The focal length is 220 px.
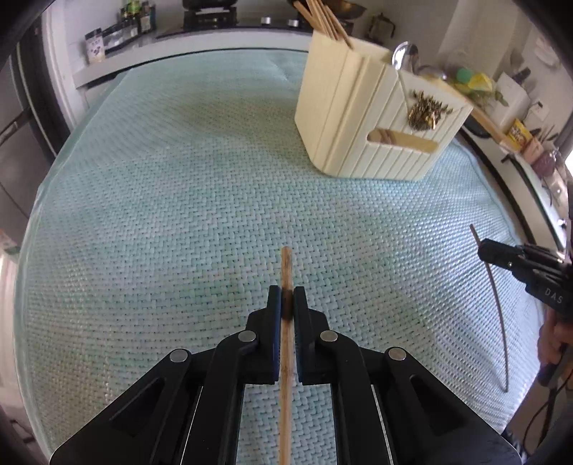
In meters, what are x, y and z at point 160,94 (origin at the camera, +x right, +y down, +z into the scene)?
(-0.206, -0.236, 0.268)

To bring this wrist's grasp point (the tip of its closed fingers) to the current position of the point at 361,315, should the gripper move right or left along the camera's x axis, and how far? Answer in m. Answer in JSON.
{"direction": "right", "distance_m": 0.057}

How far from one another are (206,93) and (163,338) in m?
0.330

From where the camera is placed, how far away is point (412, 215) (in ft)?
0.685

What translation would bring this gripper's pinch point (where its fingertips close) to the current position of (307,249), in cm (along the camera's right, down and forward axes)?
(1.8, -2.5, 4.2)

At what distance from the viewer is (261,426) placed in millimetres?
104

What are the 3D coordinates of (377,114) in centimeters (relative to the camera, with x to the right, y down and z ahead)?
(7.4, -9.9, 14.8)

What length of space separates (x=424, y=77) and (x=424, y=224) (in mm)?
189

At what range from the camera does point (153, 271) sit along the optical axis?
0.145 meters

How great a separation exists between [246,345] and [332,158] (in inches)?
6.94

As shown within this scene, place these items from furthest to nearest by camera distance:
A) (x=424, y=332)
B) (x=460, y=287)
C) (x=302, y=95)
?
(x=302, y=95) → (x=460, y=287) → (x=424, y=332)

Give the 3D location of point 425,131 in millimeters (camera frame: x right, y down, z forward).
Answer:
(134, -101, 163)

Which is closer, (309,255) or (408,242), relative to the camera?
(309,255)

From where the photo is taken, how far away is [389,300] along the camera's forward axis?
159 mm

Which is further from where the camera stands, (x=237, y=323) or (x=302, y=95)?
(x=302, y=95)

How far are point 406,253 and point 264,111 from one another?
0.246 meters

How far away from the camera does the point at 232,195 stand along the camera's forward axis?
188 mm

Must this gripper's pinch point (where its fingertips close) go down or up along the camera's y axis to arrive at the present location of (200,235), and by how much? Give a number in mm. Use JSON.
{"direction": "up", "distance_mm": 36}

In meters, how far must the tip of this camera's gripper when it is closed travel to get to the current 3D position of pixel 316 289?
0.036

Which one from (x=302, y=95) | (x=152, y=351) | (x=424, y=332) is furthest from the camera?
(x=302, y=95)

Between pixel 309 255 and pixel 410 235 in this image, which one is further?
pixel 410 235

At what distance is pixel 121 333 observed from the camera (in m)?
0.117

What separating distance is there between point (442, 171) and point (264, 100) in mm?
294

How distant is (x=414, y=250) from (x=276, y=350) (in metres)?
0.174

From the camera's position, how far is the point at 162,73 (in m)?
0.317

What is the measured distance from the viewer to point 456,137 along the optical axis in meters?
0.374

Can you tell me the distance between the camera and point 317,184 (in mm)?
209
